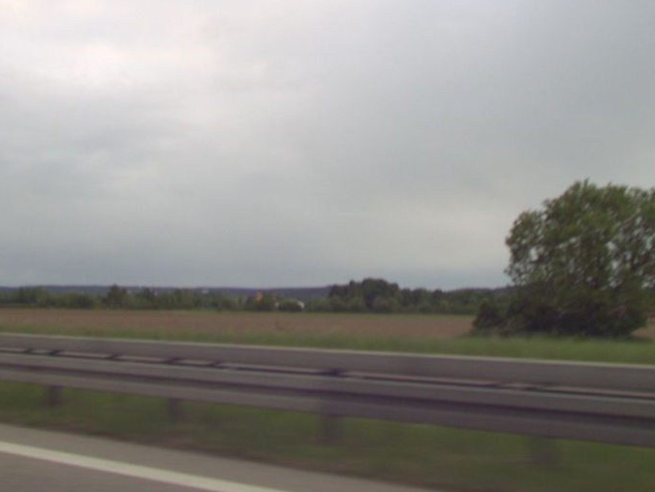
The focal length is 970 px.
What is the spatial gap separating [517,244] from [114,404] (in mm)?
69643

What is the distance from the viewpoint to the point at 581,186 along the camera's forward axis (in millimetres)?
78821

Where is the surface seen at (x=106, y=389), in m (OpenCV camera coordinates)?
(-2.29, 1.45, 9.84)

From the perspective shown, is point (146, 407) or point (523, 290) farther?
point (523, 290)

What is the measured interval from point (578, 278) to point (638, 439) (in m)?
69.3

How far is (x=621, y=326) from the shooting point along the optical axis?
252 ft

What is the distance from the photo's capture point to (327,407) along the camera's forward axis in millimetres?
8121

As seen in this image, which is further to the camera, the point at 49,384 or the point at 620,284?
the point at 620,284

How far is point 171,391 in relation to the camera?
364 inches

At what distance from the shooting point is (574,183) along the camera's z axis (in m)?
78.9

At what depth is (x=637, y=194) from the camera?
270ft

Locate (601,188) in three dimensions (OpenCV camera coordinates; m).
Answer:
(21.35, -4.31, 77.80)

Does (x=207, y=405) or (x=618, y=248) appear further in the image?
(x=618, y=248)

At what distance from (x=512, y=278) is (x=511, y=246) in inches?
100

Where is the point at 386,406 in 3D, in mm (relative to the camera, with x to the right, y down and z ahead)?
(465, 1258, 7856)

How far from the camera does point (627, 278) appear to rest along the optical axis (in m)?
74.9

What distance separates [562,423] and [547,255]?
71.0 m

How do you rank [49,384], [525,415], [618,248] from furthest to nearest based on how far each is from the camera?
[618,248] → [49,384] → [525,415]

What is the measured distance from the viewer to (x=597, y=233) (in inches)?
2854

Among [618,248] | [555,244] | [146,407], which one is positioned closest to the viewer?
[146,407]

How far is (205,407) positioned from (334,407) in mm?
2963

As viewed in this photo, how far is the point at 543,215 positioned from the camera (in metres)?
79.1

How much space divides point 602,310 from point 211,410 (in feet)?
237
